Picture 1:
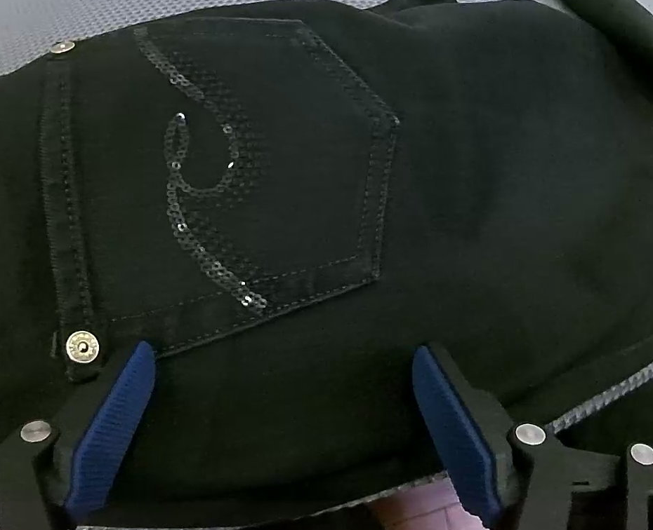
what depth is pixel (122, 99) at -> 12.4 cm
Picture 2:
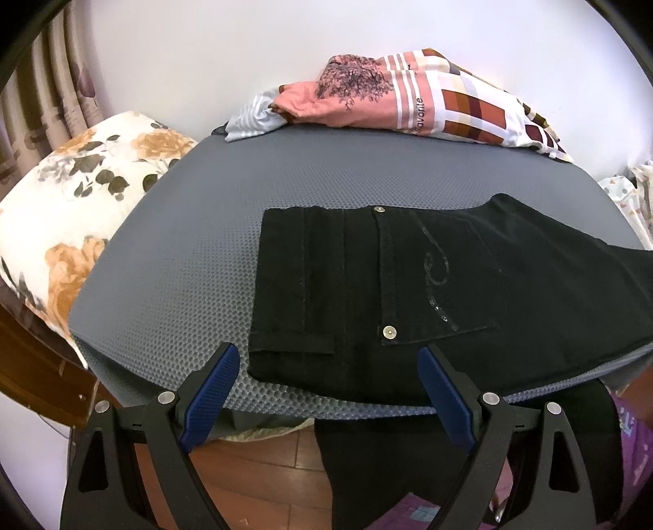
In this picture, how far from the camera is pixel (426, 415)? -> 15.6 cm
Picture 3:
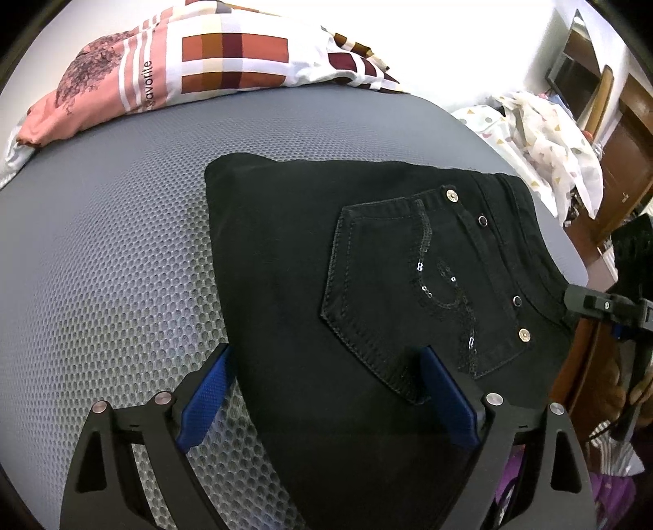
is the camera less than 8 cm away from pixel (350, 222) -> nope
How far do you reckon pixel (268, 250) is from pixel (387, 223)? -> 6.3 cm
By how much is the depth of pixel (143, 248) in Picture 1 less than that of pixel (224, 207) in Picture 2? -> 20.8 cm
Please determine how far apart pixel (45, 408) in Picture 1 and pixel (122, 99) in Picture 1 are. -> 10.0 cm
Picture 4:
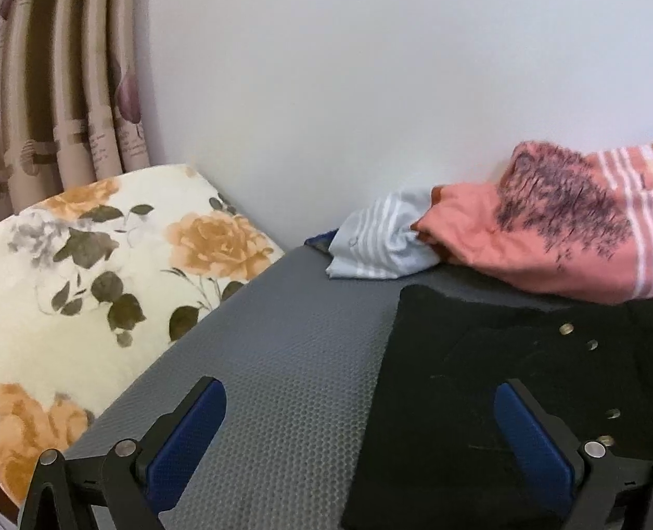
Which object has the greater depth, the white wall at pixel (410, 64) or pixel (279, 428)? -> the white wall at pixel (410, 64)
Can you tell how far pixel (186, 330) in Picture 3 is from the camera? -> 11.9 cm
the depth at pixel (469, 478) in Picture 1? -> 7.6 cm
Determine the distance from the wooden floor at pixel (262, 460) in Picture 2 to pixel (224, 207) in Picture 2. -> 64.8 cm
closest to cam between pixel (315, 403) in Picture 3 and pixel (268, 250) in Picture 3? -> pixel (315, 403) in Picture 3
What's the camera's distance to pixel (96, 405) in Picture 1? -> 7.8 cm
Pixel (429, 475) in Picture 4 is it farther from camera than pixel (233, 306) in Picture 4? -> nope
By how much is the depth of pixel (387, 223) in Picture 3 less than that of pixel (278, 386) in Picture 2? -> 4.7 cm
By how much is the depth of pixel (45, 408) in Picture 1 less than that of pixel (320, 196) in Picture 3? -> 2.8 cm
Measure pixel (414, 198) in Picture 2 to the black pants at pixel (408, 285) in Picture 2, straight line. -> 17.1 cm
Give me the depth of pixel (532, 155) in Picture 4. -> 35.7 cm
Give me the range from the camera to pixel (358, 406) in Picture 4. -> 22.8 cm
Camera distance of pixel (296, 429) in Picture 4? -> 21.4 cm
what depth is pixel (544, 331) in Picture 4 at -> 21.3 cm
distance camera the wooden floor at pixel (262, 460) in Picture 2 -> 53.9 cm
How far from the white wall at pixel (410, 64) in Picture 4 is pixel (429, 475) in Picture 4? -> 51.0 cm
